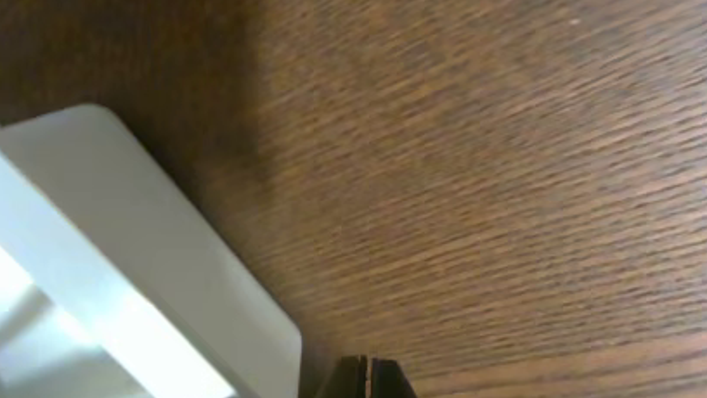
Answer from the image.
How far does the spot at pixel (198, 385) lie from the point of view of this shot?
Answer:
0.09 m.
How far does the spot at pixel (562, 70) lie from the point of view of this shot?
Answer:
0.10 m.
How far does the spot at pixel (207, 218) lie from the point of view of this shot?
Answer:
0.14 m.
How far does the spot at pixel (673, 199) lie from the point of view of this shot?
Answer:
0.11 m.
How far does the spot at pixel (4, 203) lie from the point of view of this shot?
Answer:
0.08 m.
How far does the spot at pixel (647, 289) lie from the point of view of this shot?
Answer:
0.12 m.
